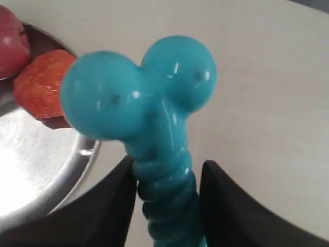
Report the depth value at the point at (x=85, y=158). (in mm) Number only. 318
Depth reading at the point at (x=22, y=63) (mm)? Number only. 282
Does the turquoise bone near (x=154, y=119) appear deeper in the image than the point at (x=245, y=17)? no
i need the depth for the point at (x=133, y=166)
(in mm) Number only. 104
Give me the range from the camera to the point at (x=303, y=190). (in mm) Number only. 399
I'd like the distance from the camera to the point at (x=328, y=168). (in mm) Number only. 420
